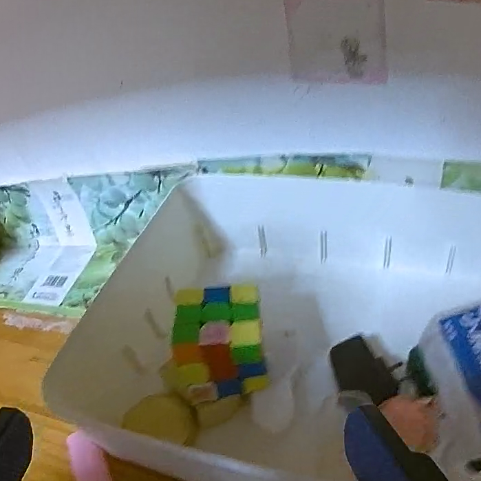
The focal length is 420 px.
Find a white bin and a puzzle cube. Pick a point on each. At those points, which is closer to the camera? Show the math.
White bin: pixel (342, 258), depth ~ 37.1 cm
Puzzle cube: pixel (216, 327), depth ~ 25.8 cm
Depths: 25.8 < 37.1
Answer: puzzle cube
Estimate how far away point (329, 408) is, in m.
0.281
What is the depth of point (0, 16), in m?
0.304
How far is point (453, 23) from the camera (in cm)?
20.7
